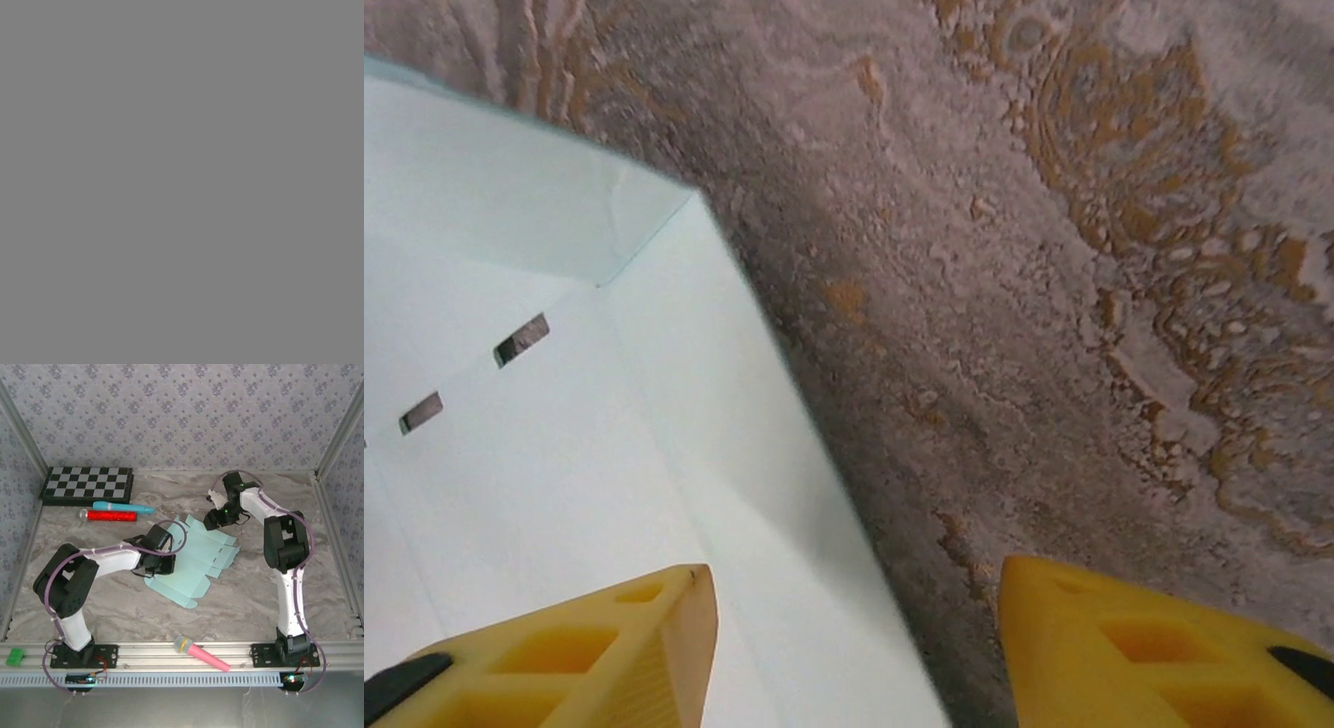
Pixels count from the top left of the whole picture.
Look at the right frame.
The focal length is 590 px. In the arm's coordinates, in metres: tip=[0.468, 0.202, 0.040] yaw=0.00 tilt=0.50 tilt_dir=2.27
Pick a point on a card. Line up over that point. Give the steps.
Card: at (562, 457)
Going straight down, the gripper lands at: (894, 542)
Offset right in the image ≈ -0.082 m
Offset up in the image ≈ 0.012 m
Image right, in the arm's axes = (cos(yaw), sin(yaw)) = (cos(0.00), sin(0.00)) = (1.000, 0.000)
Image up, in the arm's axes = (-sin(yaw), cos(yaw)) = (0.000, 1.000)
Move = offset right * image right + offset up * image up = -0.082 * (1.000, 0.000) + 0.012 * (0.000, 1.000) = (-0.082, 0.012) m
Goal = tip + move = (0.468, 0.202) + (-0.082, 0.012) = (0.386, 0.214) m
Length of the move = sqrt((-0.082)^2 + 0.012^2) = 0.083 m
Lined up to begin with (within 0.02 m)? 0.083 >= 0.02, so no
